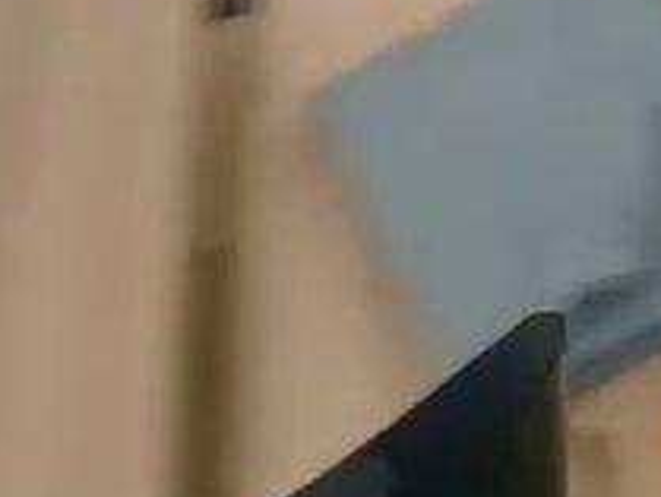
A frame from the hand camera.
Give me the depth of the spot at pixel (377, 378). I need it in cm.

About 37.2 cm.

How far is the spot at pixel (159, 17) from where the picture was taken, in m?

About 0.460 m.

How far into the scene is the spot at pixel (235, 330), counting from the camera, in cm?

About 39.6 cm.

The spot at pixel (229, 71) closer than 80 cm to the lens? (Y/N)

Y.

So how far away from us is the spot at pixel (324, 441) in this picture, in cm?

About 36.6 cm.

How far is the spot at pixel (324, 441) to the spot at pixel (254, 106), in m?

About 0.149 m.

